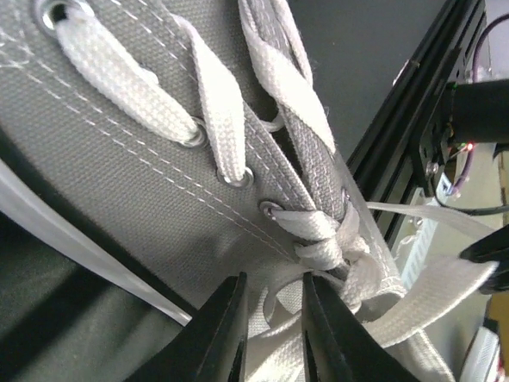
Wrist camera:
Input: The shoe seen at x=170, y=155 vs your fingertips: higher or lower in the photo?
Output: higher
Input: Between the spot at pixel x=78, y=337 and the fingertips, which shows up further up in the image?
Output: the fingertips
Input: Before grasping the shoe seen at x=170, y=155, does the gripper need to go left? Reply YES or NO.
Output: YES
